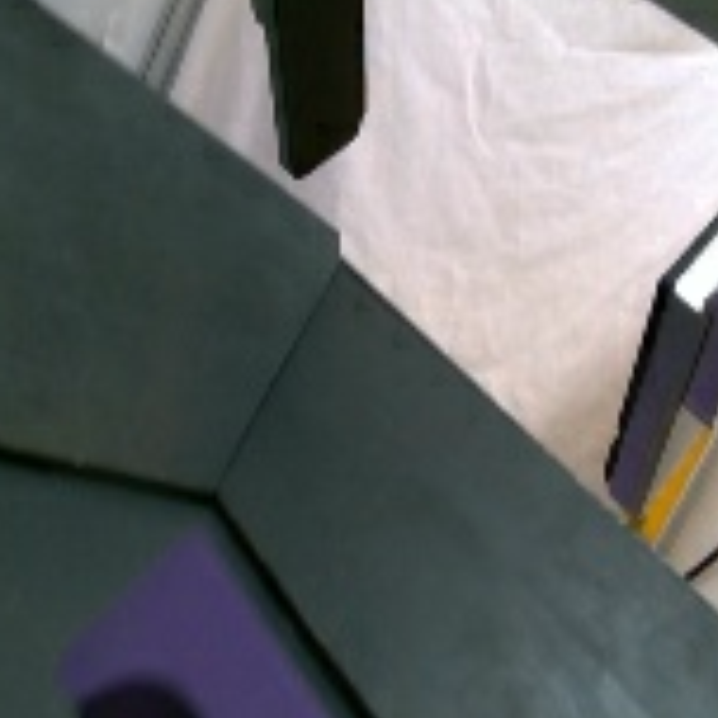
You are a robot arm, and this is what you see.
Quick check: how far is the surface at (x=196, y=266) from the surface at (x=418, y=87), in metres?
0.345
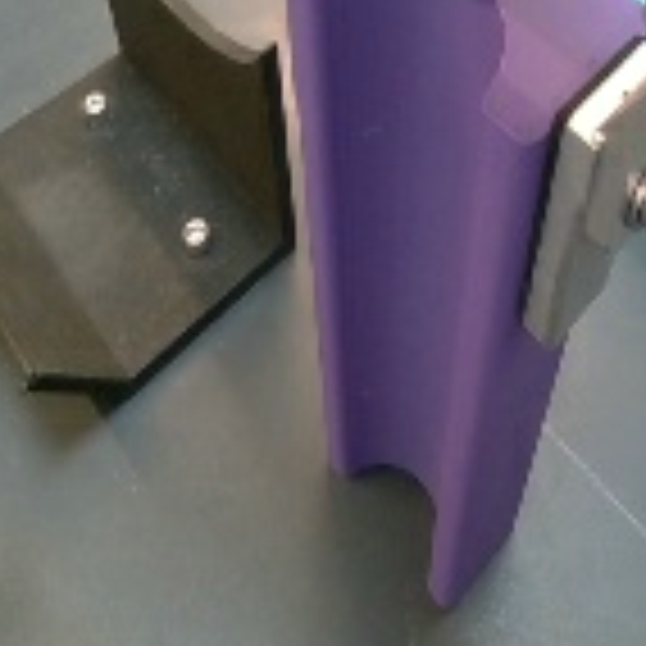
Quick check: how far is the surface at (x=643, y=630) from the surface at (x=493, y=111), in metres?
0.158
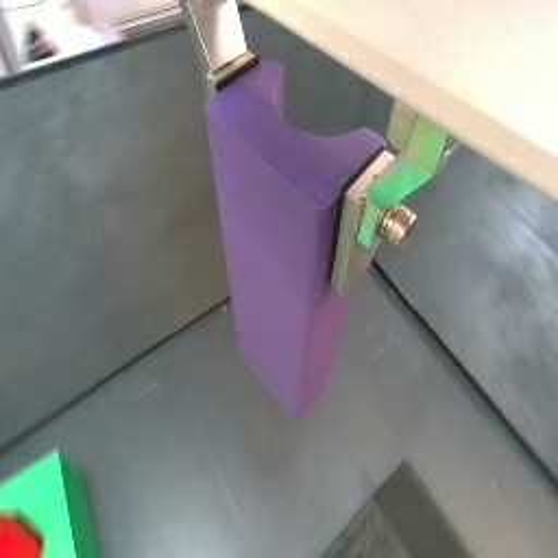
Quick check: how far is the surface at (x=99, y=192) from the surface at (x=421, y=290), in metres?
0.344
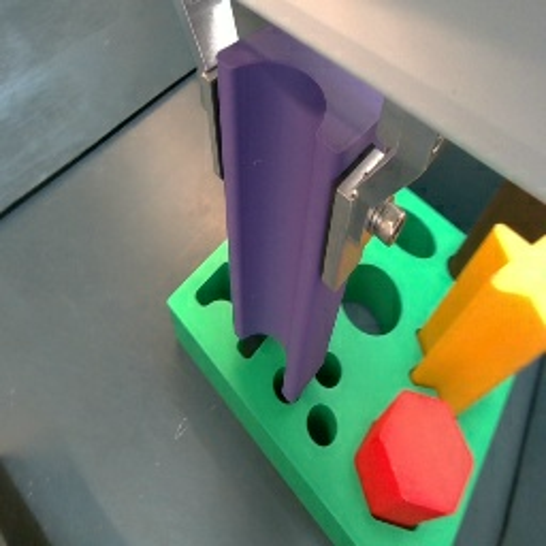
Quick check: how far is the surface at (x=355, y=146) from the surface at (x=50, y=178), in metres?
0.385
